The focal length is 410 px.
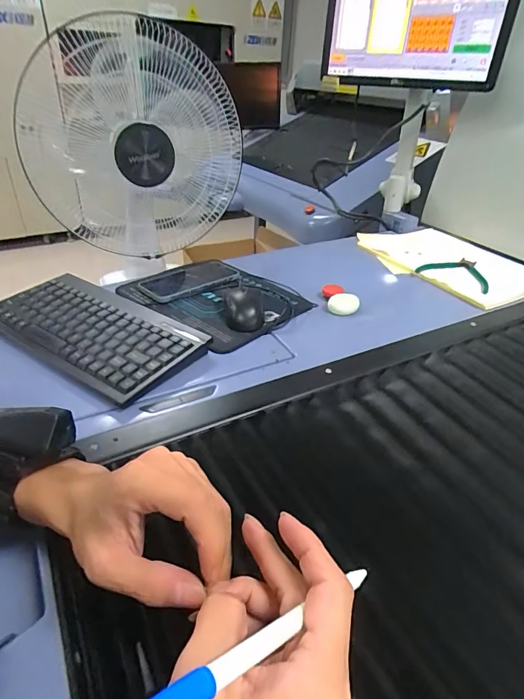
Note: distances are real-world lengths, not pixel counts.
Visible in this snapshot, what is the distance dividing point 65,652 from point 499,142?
1.096 meters

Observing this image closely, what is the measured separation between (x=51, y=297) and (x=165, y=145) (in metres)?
0.478

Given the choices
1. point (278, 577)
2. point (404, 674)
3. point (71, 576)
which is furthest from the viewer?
point (71, 576)

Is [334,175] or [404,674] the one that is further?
[334,175]

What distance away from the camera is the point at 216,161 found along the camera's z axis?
1.103 meters

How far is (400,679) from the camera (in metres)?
0.256

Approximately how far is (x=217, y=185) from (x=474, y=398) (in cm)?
98.8

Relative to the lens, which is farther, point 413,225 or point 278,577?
point 413,225

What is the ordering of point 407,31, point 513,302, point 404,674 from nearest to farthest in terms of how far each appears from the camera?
point 404,674 → point 513,302 → point 407,31

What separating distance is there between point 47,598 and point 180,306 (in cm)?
41.4

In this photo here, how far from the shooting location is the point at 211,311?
62.0cm

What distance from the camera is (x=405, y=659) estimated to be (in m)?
0.265

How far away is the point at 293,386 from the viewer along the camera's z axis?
490mm

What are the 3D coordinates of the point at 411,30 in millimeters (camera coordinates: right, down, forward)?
(290, -617, 796)

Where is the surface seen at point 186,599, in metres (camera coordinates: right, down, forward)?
(-0.039, 0.130, 0.214)

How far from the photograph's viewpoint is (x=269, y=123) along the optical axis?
222.5 cm

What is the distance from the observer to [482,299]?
68.9 cm

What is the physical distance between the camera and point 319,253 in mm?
837

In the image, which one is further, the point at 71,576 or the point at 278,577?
the point at 71,576

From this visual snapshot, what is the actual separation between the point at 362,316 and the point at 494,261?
369 millimetres

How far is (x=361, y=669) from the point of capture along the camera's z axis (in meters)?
0.258

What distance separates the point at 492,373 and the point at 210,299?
409mm

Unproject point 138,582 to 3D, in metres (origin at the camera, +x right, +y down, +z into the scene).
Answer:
(-0.065, 0.122, 0.216)
